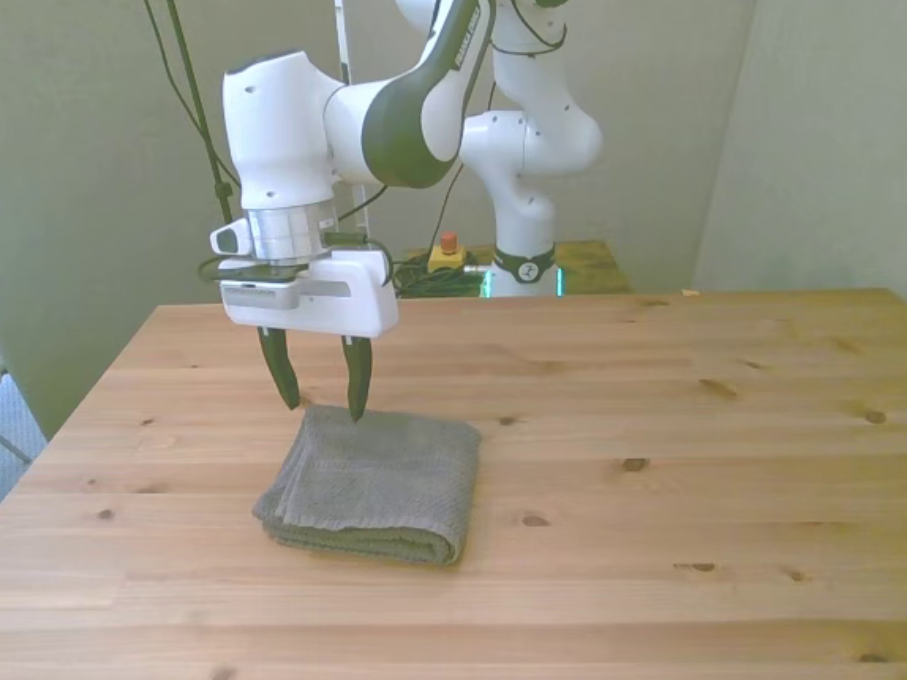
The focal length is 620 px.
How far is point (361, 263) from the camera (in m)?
0.561
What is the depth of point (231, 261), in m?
0.622
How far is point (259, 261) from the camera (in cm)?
61.3
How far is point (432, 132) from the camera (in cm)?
54.6
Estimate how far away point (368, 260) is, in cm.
56.9
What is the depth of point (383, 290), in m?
0.578
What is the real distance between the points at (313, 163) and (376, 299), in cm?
13.4
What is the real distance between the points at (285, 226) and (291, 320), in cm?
10.4
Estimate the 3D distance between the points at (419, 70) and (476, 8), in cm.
11.2
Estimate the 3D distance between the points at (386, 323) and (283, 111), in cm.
20.4
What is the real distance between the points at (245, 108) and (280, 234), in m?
0.109
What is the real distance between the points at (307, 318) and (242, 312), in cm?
8.7
